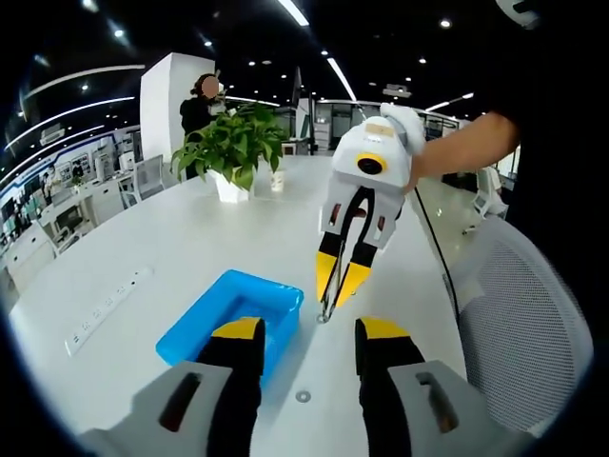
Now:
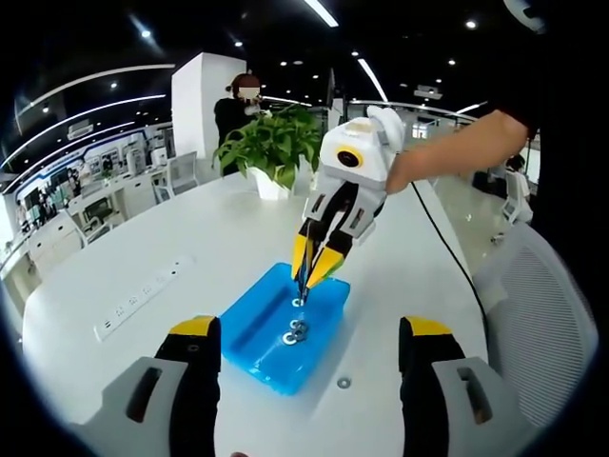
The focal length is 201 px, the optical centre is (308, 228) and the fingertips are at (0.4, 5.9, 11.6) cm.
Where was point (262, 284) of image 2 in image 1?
[212, 293]
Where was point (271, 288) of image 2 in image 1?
[224, 298]
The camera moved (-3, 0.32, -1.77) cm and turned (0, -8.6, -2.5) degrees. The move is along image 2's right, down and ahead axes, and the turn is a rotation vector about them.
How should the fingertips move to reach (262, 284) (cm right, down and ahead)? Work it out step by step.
Same point in image 1: (212, 293)
Lens distortion: too large to triangulate
Depth ≈ 27.6 cm
Right of the camera ≈ -6.6 cm
Down from the camera ≈ 7.9 cm
Offset = (right, down, depth) − fingertips = (-6.6, 7.9, 27.6) − (0.4, 5.9, 11.6) = (-7.0, 2.0, 16.0) cm
Would closing now pinch that exact spot? no
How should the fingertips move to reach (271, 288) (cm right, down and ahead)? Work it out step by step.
Same point in image 1: (224, 298)
Lens distortion: too large to triangulate
Depth ≈ 29.7 cm
Right of the camera ≈ -5.6 cm
Down from the camera ≈ 9.3 cm
Offset = (right, down, depth) − fingertips = (-5.6, 9.3, 29.7) − (0.4, 5.9, 11.6) = (-6.0, 3.4, 18.1) cm
Would closing now pinch that exact spot? no
